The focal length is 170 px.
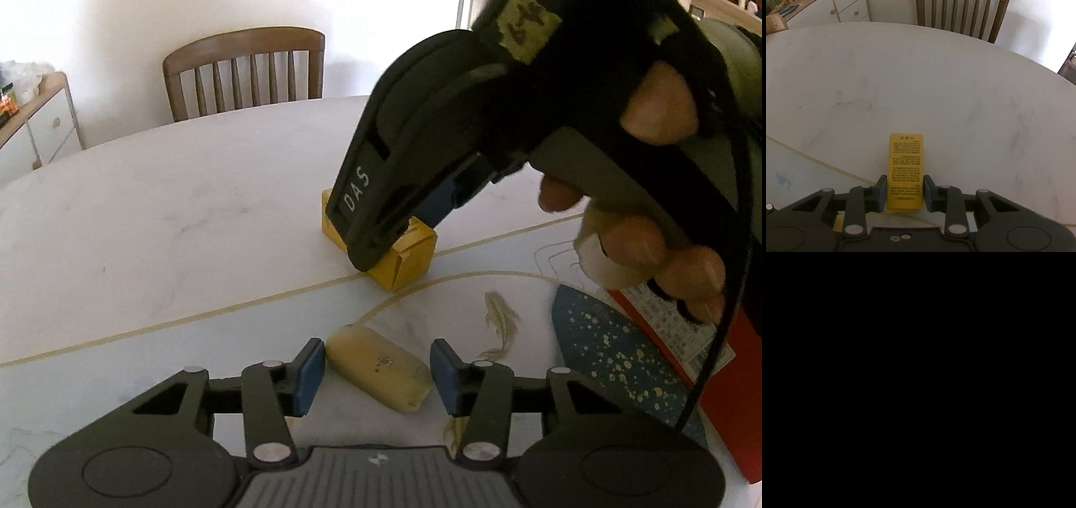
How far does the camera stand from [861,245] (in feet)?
0.146

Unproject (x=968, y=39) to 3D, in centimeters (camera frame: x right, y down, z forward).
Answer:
(9.5, -16.7, 30.2)

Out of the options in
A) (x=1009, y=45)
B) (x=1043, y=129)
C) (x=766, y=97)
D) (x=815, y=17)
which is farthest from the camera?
(x=1009, y=45)

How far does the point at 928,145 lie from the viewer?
19.5 cm

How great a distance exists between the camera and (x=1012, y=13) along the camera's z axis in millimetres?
712

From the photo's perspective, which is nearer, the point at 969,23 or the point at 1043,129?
the point at 1043,129

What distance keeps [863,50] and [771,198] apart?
0.279 metres

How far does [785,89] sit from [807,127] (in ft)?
0.387

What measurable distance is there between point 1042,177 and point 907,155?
0.176 m

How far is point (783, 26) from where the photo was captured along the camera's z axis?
378 millimetres

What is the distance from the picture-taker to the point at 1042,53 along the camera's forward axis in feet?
2.748

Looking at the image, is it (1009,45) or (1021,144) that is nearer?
(1021,144)

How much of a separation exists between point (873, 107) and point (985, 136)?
0.476ft

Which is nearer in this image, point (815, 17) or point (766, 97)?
point (766, 97)

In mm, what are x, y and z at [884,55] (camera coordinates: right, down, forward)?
(-58, -118, 271)

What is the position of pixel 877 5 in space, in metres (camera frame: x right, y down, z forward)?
(-0.244, -0.741, 0.854)

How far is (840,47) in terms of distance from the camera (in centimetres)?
28.8

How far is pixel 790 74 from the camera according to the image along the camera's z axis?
258 mm

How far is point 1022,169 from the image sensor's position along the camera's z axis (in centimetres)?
18.3

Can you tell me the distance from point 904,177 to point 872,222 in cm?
6.8

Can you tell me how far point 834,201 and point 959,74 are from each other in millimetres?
234

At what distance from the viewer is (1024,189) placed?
0.171m

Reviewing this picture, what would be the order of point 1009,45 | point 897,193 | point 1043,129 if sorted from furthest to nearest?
1. point 1009,45
2. point 1043,129
3. point 897,193
